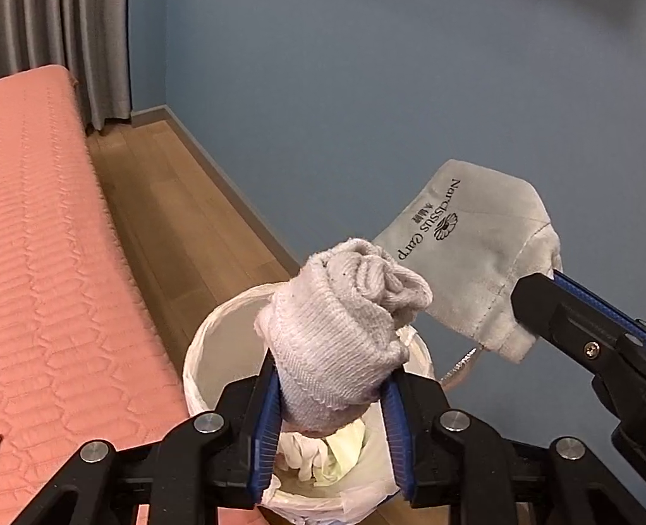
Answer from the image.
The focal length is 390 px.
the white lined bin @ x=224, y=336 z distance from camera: 15.2 inches
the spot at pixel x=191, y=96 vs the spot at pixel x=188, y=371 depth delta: 37.9 inches
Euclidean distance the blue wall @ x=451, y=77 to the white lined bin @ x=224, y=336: 18.2 inches
